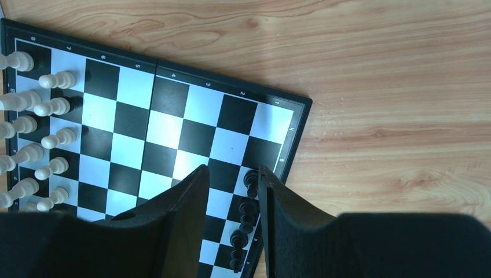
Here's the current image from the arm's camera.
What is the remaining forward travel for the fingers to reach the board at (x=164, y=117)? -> About 8.3 centimetres.
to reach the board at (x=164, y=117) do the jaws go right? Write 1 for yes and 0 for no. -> 0
